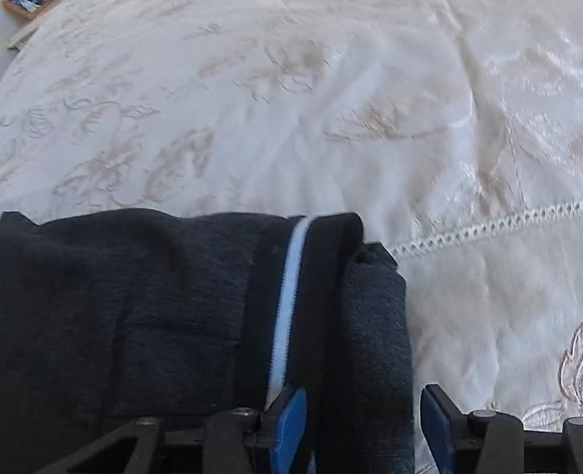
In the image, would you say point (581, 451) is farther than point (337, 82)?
No

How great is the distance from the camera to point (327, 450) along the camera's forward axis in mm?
139

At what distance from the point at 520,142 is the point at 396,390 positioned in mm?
158

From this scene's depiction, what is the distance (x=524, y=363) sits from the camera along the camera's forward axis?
6.32 inches

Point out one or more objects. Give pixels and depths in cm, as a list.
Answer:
- pants [130, 336]: 18.4 cm

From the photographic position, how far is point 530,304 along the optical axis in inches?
6.76

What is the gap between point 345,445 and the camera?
0.138 meters

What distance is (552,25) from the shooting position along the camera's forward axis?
10.58 inches

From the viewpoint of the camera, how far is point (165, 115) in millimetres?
351

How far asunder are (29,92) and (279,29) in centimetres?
44.9

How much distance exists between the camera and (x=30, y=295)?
0.704 ft

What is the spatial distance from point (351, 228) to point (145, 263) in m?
0.099

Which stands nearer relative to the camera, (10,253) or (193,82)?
(10,253)

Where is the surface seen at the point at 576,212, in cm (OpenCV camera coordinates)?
(13.9, -1.6, 18.3)

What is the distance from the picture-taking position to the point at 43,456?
0.169 meters

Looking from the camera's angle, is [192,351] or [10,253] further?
[10,253]

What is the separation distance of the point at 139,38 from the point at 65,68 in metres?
0.159

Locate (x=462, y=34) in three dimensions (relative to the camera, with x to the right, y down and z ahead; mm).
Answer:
(121, -158, 289)
